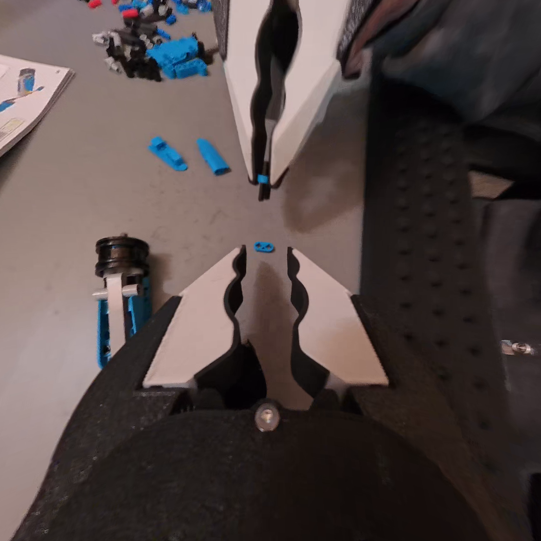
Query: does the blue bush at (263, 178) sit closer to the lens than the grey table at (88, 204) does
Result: yes
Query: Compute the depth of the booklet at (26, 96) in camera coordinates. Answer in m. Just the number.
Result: 0.203
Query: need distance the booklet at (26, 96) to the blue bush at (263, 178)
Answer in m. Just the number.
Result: 0.246
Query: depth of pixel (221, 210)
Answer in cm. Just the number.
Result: 19.3
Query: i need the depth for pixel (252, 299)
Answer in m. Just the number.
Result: 0.170
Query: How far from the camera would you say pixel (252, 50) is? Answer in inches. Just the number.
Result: 4.6
